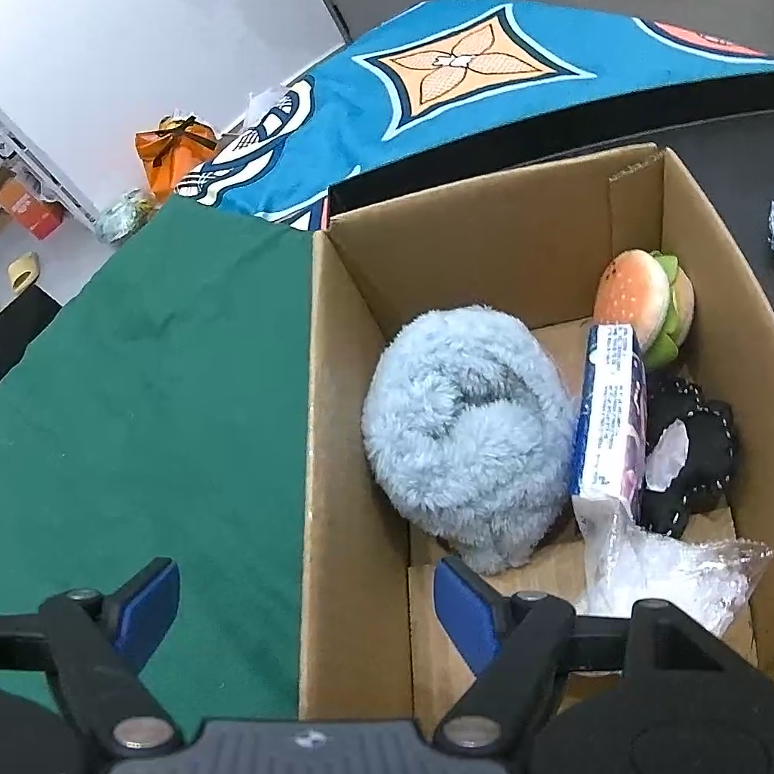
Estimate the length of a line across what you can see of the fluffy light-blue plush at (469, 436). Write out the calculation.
True size ~ 7.6 cm
Edges: (408, 518), (539, 345)
Size in the image = sqrt((539 - 408)**2 + (518 - 345)**2) = 217 px
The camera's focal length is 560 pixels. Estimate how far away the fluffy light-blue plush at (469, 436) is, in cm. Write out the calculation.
Depth = focal length * true size / size in the image = 560 * 7.6 / 217 = 19.6 cm
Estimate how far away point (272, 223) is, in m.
0.428
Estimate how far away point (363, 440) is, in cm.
20.7
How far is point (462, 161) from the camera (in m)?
0.336
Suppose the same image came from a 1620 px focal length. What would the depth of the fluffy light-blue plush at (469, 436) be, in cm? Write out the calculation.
Depth = focal length * true size / size in the image = 1620 * 7.6 / 217 = 56.7 cm
